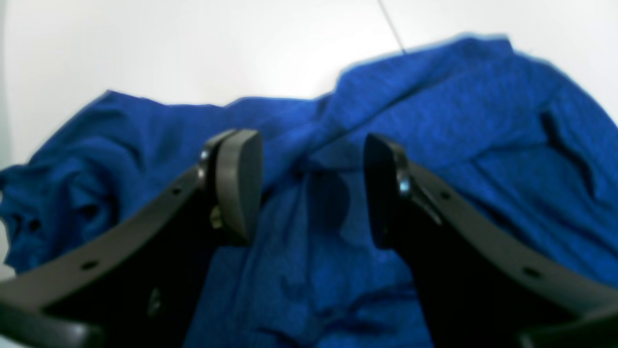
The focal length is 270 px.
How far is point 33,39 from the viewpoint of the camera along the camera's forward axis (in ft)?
1.054

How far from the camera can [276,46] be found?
199mm

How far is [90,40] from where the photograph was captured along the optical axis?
0.919ft

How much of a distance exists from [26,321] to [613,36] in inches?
10.08

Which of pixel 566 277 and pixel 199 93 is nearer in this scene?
pixel 566 277

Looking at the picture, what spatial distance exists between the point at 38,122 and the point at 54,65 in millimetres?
75

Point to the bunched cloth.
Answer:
[433, 126]

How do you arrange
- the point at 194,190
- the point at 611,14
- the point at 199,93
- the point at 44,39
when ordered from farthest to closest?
the point at 44,39, the point at 199,93, the point at 611,14, the point at 194,190

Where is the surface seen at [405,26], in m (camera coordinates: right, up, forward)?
(0.063, 0.098, 0.175)

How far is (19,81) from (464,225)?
513 mm

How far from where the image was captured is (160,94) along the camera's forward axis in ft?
0.796

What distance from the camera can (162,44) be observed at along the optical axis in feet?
0.793

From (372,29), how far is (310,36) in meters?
0.043

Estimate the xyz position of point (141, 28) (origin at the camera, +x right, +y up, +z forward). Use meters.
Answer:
(-0.161, 0.140, 0.251)

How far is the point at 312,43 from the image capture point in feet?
0.618

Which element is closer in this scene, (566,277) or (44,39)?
(566,277)

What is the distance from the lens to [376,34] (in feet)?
0.570

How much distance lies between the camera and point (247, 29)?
208 mm
